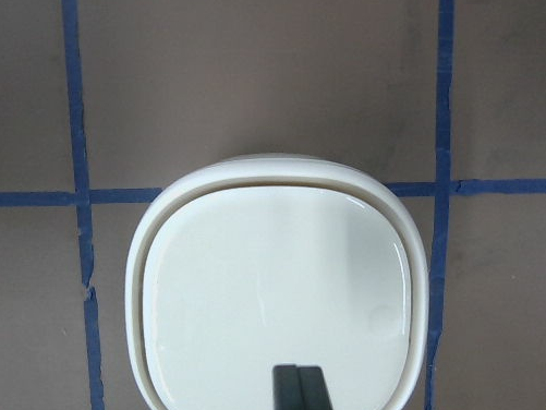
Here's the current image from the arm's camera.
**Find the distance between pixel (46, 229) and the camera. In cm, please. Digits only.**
34.2

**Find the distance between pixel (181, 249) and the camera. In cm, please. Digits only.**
20.1

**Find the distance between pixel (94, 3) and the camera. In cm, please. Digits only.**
31.5

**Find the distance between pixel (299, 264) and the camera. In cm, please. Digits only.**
20.3

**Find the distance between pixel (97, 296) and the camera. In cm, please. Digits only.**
35.2

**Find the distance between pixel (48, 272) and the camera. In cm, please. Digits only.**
34.8

